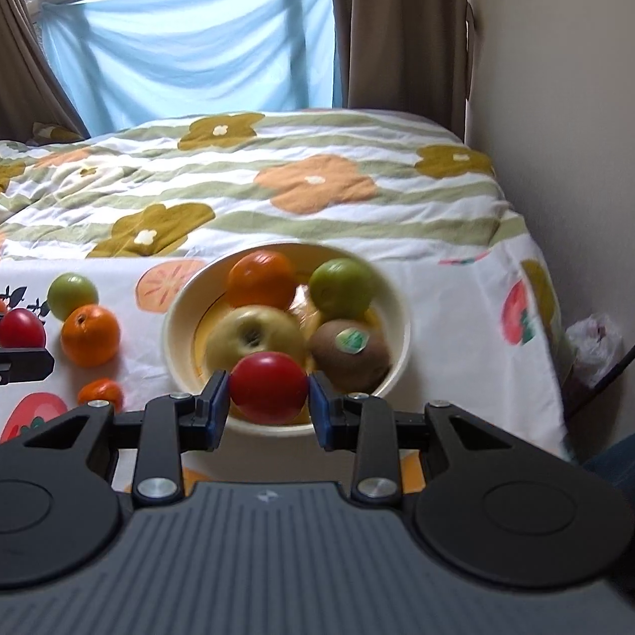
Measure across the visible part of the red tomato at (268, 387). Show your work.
Actual span ~ 2.7 cm
Edges: (268, 352), (268, 423)
Span in pixels = 423 - 352 = 71 px
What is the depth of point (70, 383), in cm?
30.8
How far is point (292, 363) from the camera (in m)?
0.139
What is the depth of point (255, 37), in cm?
129.5
